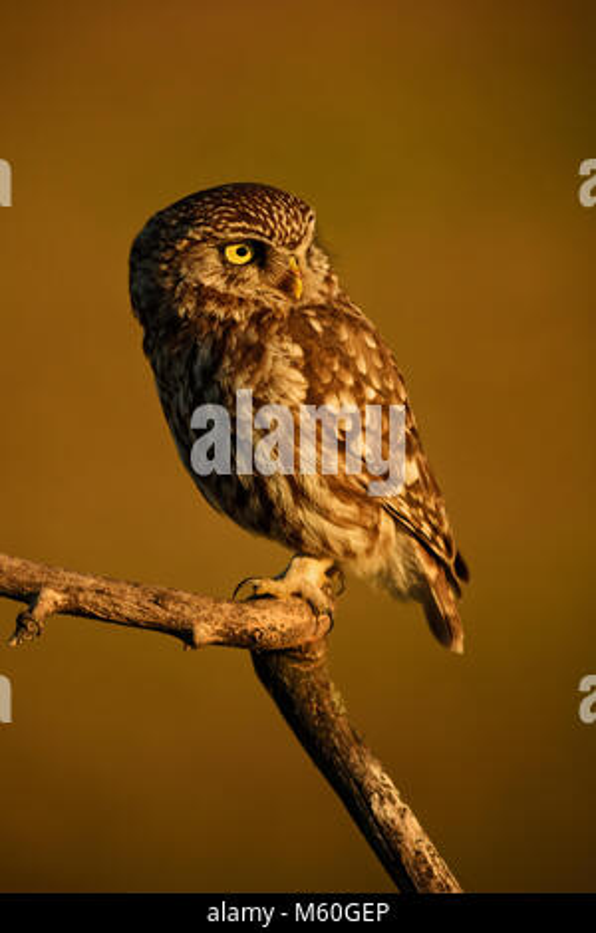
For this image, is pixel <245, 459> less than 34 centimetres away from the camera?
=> No.
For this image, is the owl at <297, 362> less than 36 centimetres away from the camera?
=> No.
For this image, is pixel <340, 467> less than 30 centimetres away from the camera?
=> No.
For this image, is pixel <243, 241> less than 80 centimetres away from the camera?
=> Yes.
